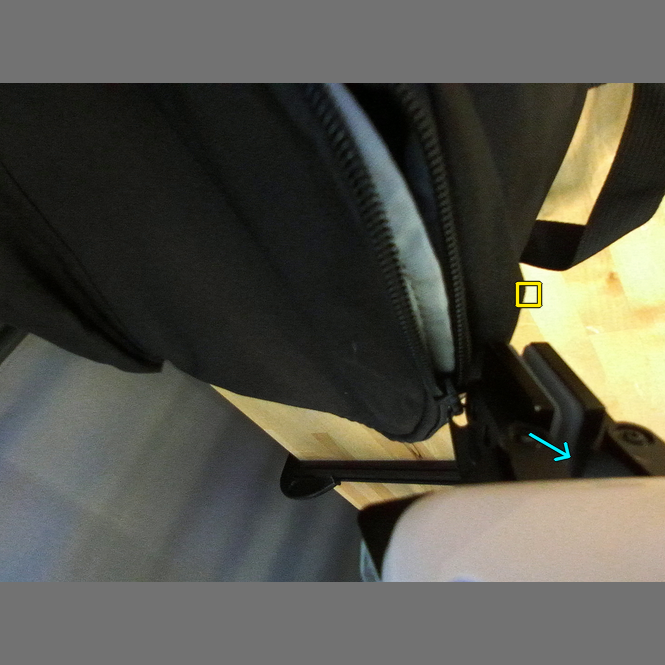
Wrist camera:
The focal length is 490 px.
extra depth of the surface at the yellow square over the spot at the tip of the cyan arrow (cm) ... 20.3
